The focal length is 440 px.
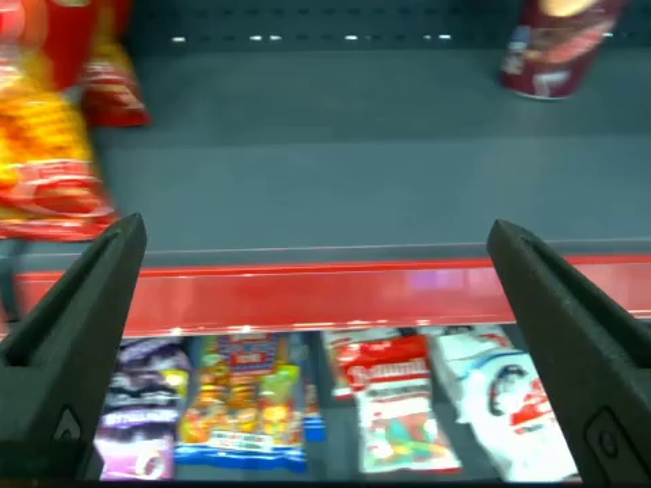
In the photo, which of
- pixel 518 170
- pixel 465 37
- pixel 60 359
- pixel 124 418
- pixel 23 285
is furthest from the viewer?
pixel 124 418

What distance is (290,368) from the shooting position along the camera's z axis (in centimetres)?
52.3

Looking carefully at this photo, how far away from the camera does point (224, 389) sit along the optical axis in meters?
0.49

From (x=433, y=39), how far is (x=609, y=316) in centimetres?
36.8

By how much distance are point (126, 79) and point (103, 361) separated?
0.836 ft

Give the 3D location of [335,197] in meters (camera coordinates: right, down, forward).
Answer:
(0.005, -0.026, 0.251)

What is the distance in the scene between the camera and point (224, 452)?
453 mm

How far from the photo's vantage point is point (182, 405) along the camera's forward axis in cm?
48.7

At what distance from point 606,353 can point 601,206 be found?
8.11 inches

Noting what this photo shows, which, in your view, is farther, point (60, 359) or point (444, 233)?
point (444, 233)

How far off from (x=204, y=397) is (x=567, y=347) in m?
0.46

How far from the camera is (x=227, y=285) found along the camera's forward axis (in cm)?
21.3

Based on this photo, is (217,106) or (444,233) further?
(217,106)

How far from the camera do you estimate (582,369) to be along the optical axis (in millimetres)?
92

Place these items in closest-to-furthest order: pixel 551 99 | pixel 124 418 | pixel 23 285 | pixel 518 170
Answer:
pixel 23 285, pixel 518 170, pixel 551 99, pixel 124 418

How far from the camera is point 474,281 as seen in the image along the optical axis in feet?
0.75

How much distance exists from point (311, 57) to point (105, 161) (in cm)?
20.3

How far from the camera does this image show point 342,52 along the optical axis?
0.40m

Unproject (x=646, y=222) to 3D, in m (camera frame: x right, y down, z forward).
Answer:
(0.170, -0.011, 0.252)

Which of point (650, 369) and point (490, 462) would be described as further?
point (490, 462)

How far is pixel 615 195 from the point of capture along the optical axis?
0.888 feet

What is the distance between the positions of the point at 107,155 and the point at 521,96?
0.992 feet

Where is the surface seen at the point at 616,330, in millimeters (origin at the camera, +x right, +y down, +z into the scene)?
(57, 17, 93)
